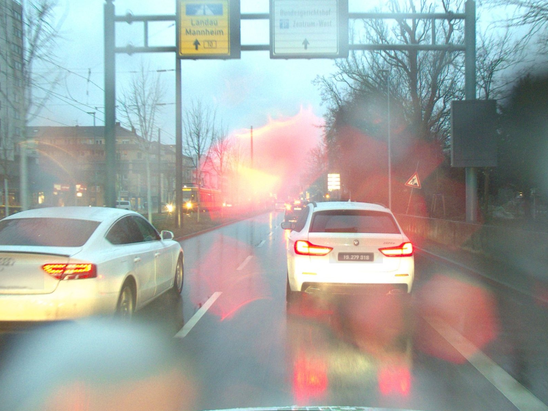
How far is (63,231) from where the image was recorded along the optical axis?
4963 mm

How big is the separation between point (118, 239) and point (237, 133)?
459 inches

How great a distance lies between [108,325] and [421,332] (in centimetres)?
377

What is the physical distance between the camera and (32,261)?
15.7 feet

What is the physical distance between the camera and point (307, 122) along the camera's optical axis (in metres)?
16.8

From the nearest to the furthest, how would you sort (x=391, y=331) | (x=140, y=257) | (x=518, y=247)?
(x=140, y=257) < (x=391, y=331) < (x=518, y=247)

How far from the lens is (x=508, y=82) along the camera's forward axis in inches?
735

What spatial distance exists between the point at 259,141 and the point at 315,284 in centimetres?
1035

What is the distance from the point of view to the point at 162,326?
6748 millimetres

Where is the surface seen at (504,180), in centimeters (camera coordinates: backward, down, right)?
(-2122, -92, 897)

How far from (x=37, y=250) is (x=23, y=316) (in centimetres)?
53

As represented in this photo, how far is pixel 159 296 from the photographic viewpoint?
728 centimetres

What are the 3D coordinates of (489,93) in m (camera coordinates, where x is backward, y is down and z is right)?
(-18.80, -3.67, 7.42)

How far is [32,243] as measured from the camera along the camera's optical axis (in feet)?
15.9

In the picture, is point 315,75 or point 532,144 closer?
point 315,75

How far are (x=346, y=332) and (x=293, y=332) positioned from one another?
2.20ft

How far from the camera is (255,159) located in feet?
56.0

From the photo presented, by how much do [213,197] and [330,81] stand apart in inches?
192

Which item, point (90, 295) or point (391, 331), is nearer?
point (90, 295)

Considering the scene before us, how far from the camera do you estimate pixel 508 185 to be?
2430 cm

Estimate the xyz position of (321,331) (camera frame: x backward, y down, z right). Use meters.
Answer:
(-6.93, 1.50, 0.60)

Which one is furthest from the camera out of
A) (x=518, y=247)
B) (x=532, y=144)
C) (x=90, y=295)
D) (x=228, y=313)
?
(x=532, y=144)

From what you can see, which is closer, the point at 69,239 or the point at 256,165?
the point at 69,239
